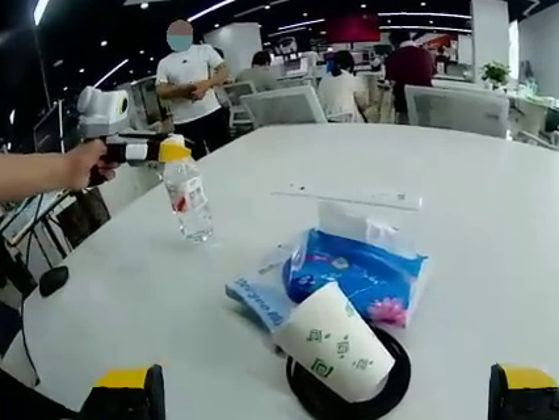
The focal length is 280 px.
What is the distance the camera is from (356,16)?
2.64m

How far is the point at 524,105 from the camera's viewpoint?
7.334 ft

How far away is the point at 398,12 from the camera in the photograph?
4133 millimetres

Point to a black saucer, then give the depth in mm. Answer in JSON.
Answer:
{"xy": [370, 412], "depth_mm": 174}

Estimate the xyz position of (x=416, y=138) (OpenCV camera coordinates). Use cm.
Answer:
(42.4, -23.9, 78.8)

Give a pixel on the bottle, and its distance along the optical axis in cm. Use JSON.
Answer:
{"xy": [188, 194], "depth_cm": 41.1}

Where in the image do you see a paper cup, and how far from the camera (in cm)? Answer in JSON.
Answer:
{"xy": [332, 343], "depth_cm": 18.2}

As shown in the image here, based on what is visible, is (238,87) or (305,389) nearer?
(305,389)

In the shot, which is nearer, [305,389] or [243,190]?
[305,389]

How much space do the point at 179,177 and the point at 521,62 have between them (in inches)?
212.99

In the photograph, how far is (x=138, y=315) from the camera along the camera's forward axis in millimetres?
349

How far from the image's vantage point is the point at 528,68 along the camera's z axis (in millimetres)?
2763

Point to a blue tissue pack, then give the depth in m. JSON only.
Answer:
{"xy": [356, 269], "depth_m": 0.271}

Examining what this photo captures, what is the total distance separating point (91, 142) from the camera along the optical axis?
1.045ft

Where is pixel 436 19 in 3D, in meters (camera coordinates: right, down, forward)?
(2.786, -3.880, 3.821)

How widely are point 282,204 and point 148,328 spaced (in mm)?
333

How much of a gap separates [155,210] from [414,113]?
3.462 ft

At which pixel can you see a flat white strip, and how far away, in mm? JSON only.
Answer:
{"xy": [349, 198], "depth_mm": 511}

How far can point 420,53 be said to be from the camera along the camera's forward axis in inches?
79.56

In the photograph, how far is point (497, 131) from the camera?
2.708 feet

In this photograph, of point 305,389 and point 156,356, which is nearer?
point 305,389

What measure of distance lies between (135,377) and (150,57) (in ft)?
20.29
